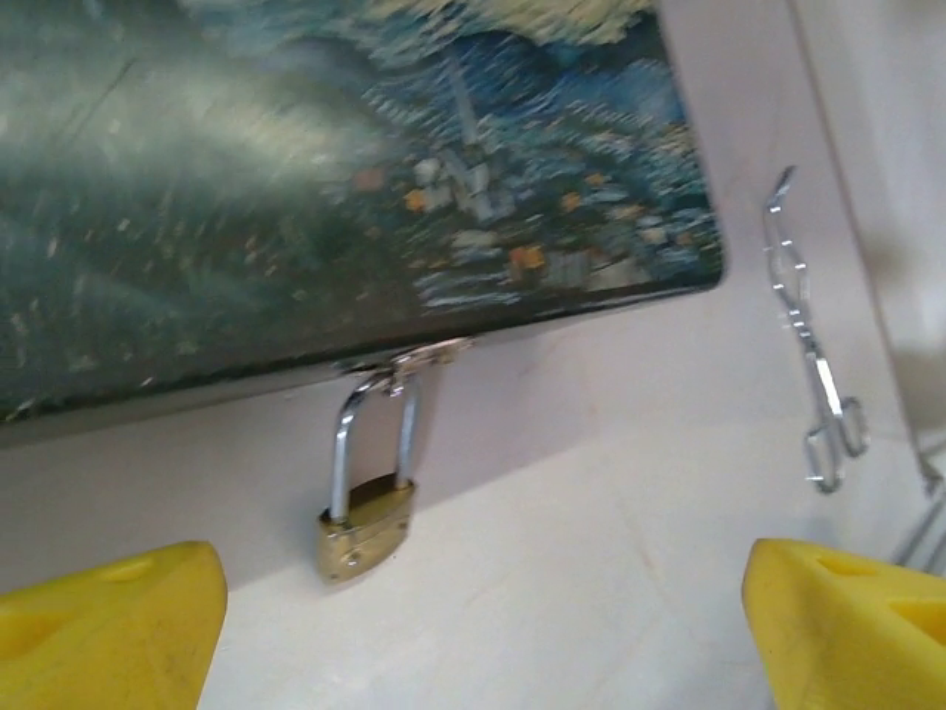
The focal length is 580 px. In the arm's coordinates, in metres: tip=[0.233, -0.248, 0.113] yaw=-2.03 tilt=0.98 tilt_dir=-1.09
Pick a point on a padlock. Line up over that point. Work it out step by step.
Padlock: at (365, 525)
Going straight down, the gripper lands at: (262, 553)
Error right in the picture ~ 0.019 m
Error up in the picture ~ 0.007 m
Picture right, in the arm's axes = (cos(yaw), sin(yaw)) = (cos(-2.03), sin(-2.03)) = (-0.443, -0.896)
Picture up, in the arm's axes = (-sin(yaw), cos(yaw)) = (0.896, -0.443)
Move = error right * picture right + error up * picture up = 0.019 * (-0.443, -0.896) + 0.007 * (0.896, -0.443) = (-0.002, -0.020) m
Target = tip + move = (0.233, -0.248) + (-0.002, -0.020) = (0.231, -0.268) m
Length of the move = sqrt((-0.002)**2 + (-0.020)**2) = 0.02010 m
Lined up before the move (within 0.02 m)? 0.02010 >= 0.02, so no
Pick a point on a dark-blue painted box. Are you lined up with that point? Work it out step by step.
Dark-blue painted box: at (340, 193)
Going straight down, the gripper lands at: (262, 553)
Error right in the picture ~ -0.025 m, after correcting for the viewing angle (in raw pixels, the point is right of the landing spot)
Error up in the picture ~ 0.064 m
Picture right, in the arm's axes = (cos(yaw), sin(yaw)) = (cos(-2.03), sin(-2.03)) = (-0.443, -0.896)
Picture up, in the arm's axes = (-sin(yaw), cos(yaw)) = (0.896, -0.443)
Move = error right * picture right + error up * picture up = -0.025 * (-0.443, -0.896) + 0.064 * (0.896, -0.443) = (0.068, -0.006) m
Target = tip + move = (0.233, -0.248) + (0.068, -0.006) = (0.301, -0.254) m
Length of the move = sqrt(0.068**2 + (-0.006)**2) = 0.068 m
Lined up (within 0.02 m)? 0.068 >= 0.02, so no
